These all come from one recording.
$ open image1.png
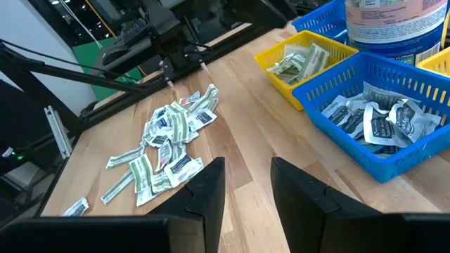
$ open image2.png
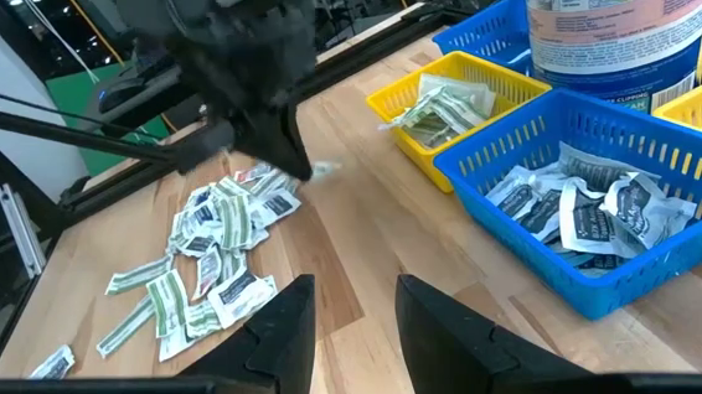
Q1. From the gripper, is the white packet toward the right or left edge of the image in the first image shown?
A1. right

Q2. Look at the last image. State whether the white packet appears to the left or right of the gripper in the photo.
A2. right

